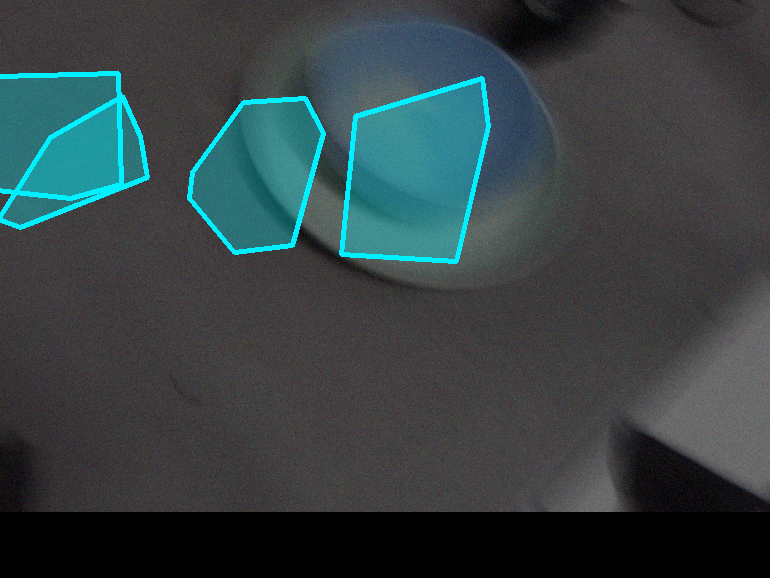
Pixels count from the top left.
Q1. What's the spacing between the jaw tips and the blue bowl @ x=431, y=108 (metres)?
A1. 0.421 metres.

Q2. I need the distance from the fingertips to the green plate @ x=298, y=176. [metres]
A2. 0.353 metres.

